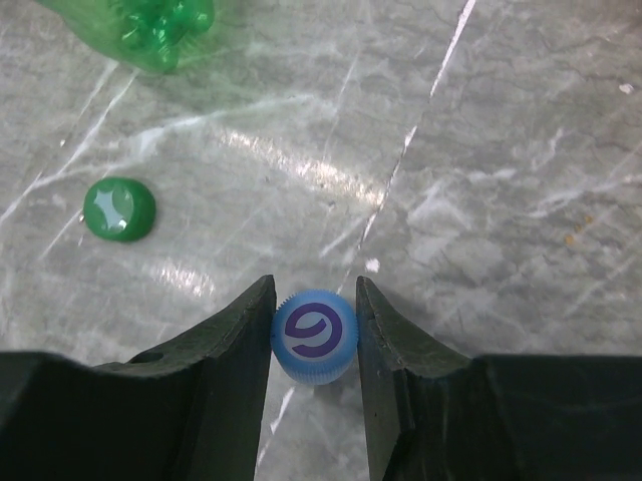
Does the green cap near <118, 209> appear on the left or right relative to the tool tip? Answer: left
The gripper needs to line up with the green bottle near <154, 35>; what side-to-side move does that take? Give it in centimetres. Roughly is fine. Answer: left 7 cm
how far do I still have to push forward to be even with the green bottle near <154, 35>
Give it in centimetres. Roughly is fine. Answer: 9 cm
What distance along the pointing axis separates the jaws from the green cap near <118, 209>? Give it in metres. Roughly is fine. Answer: 0.04 m
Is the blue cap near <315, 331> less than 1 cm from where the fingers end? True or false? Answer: false
